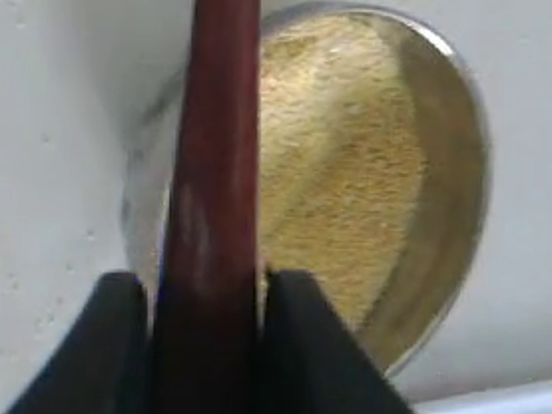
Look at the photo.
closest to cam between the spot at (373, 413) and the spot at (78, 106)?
spot at (373, 413)
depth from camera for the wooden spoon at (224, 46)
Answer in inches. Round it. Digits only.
4
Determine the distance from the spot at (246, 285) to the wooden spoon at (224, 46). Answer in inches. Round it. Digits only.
1
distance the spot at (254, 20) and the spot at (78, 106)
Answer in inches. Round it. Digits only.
9
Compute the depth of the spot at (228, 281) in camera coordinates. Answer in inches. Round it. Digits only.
4
